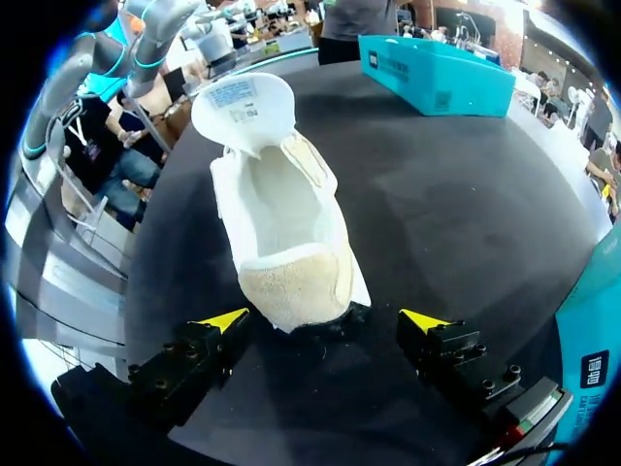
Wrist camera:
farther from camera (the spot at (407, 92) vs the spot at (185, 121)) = spot at (185, 121)
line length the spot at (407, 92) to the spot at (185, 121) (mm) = 1836
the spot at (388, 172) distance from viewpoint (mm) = 257
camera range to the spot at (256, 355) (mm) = 172
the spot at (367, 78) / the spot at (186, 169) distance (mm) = 556
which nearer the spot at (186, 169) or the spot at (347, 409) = spot at (347, 409)
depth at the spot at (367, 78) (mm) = 464
